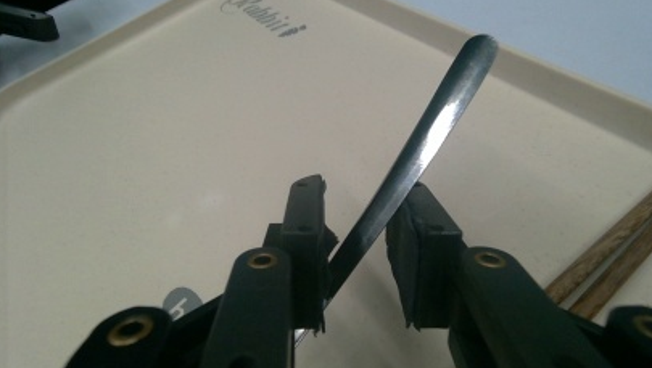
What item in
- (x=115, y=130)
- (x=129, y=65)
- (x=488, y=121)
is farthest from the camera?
(x=129, y=65)

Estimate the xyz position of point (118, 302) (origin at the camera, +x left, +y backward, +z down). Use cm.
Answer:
(8.6, -14.4, 5.0)

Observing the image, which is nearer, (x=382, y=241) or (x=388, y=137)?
(x=382, y=241)

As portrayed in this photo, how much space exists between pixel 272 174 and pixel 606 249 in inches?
5.07

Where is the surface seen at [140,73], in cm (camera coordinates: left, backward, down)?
(13.6, -25.5, -8.2)

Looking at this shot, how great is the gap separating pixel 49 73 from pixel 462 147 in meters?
0.313

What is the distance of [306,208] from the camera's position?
8.5 centimetres

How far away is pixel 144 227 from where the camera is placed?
0.165 metres

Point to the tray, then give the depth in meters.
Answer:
(147, 151), 0.198 meters

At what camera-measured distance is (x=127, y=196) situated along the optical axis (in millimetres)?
180

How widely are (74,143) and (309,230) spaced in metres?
0.216

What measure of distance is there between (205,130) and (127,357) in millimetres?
161

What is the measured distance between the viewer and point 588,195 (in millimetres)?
125

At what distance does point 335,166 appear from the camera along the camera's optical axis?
0.159 meters

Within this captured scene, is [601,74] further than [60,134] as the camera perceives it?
No

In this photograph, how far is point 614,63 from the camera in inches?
6.30

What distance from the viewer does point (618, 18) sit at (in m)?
0.176

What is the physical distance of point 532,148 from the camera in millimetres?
141

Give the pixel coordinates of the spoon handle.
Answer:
(420,151)
